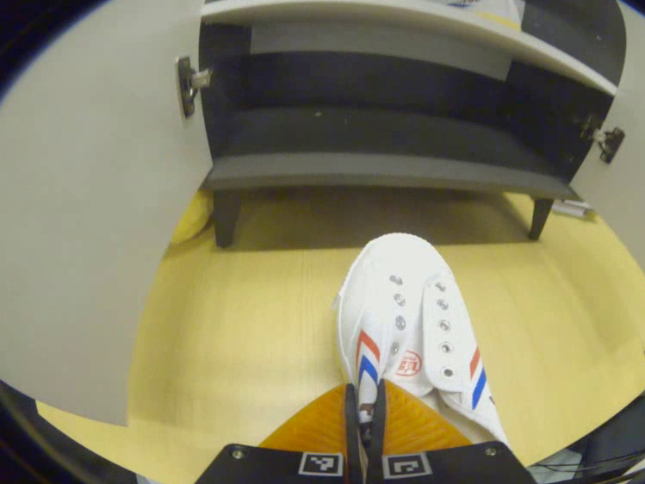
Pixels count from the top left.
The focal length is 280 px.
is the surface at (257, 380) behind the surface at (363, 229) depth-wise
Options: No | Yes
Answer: No
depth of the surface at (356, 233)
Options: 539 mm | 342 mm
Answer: 342 mm
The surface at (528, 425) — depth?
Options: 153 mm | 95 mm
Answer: 153 mm
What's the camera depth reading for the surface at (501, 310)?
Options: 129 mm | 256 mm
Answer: 256 mm
